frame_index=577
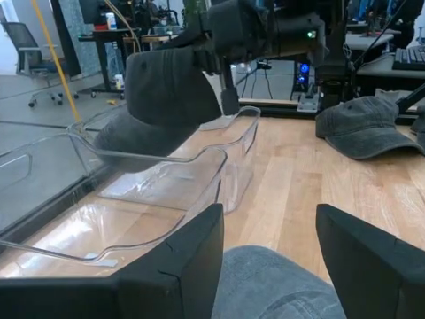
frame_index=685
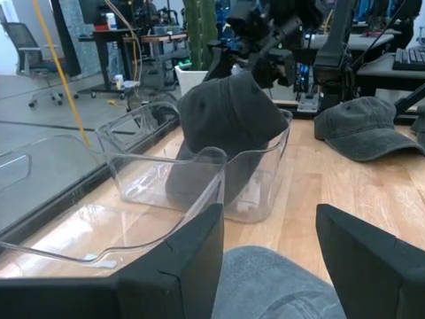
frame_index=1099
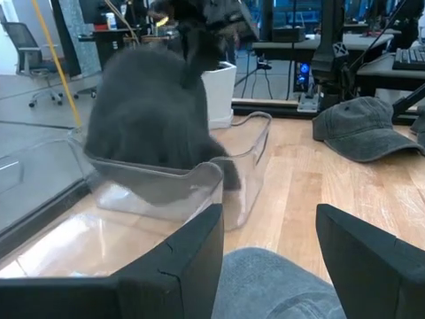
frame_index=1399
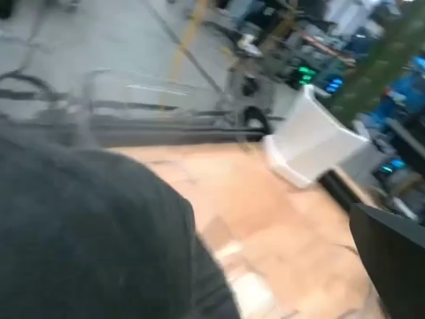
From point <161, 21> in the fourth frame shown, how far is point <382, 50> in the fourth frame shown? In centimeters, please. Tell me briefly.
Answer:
Close to 367.5 cm.
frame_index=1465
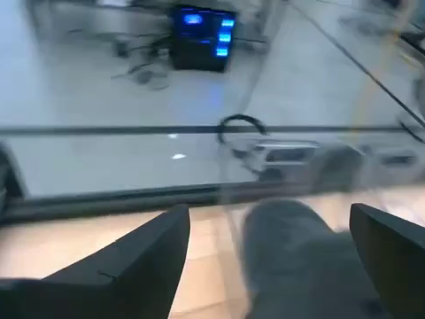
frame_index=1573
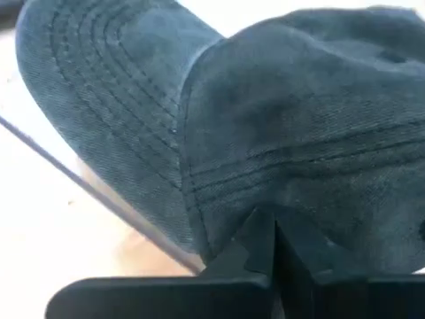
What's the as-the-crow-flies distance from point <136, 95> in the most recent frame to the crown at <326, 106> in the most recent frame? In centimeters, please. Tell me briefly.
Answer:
Around 8.0 cm.
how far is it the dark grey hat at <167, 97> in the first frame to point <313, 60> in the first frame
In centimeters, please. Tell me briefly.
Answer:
About 19.2 cm, straight-line.
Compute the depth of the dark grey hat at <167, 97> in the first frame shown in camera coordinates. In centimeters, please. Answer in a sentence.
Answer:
I'd say 36.5 cm.
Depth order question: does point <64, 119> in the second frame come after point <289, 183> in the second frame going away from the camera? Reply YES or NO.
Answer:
YES
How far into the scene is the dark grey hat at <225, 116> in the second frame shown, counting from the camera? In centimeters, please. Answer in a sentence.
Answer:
The dark grey hat at <225, 116> in the second frame shown sits about 33.5 cm away.
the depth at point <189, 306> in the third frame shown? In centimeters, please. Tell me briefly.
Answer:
Somewhere near 6.5 cm.
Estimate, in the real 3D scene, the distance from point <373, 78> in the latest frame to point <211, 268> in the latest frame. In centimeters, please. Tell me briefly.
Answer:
Looks like 8.9 cm.
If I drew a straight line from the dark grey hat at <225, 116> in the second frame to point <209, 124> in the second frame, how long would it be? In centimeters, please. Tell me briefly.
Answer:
Just about 2.3 cm.
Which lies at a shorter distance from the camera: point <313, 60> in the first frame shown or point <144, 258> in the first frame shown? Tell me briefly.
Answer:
point <144, 258> in the first frame shown
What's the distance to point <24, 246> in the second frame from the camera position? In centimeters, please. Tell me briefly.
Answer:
Approximately 36.3 cm.
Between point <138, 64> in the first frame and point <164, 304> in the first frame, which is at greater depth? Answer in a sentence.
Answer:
Point <138, 64> in the first frame is further away.
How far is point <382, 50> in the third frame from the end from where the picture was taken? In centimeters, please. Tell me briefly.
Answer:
Somewhere near 40.4 cm.
